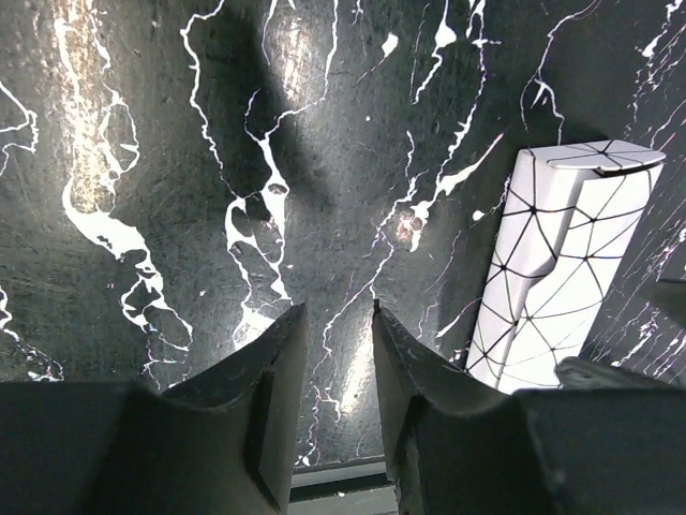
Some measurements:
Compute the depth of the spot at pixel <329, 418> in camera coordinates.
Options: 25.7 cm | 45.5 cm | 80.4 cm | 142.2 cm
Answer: 25.7 cm
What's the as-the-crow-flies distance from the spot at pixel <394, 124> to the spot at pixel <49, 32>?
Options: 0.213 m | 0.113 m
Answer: 0.113 m
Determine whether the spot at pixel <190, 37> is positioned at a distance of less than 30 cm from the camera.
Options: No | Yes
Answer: Yes
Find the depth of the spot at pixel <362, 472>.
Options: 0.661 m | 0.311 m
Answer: 0.311 m
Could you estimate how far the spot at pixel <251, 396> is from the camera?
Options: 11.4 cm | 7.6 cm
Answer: 7.6 cm
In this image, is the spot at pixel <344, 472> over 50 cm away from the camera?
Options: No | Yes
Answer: No
